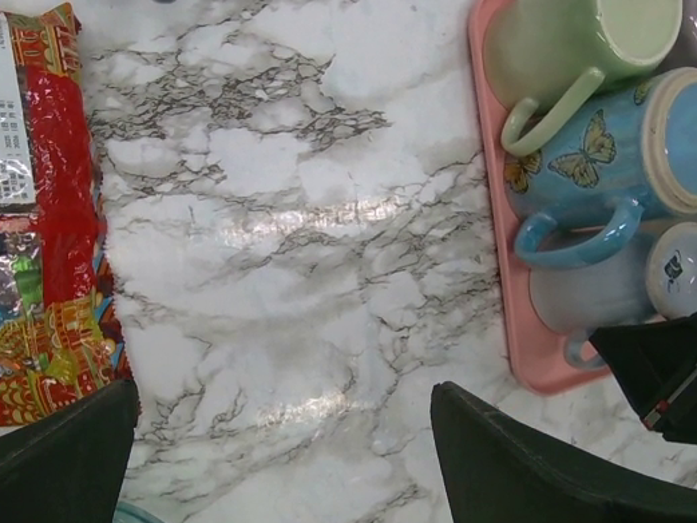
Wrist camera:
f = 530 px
Operator: Which side of the frame, right or left, would you cut away to lose the handle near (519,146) while keeping the blue mug?
[1] left
[2] right
Robot: 1
Operator: To keep the handle in the shot while discarding one half, left or right, which half goes?
[1] right
[2] left
Robot: 2
